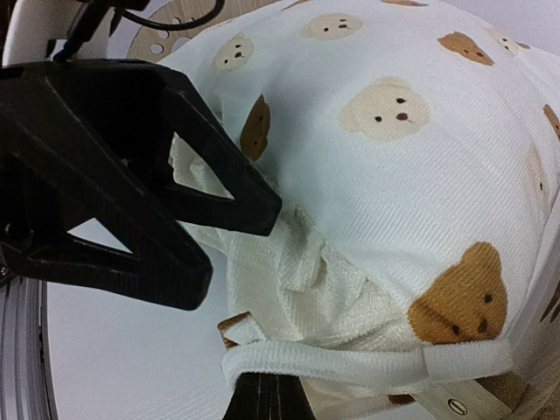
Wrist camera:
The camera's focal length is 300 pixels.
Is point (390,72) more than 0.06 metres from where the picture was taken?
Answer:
Yes
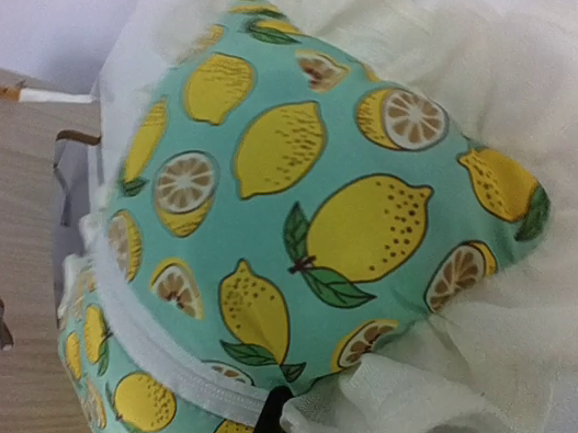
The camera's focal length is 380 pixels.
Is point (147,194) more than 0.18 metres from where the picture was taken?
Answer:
No
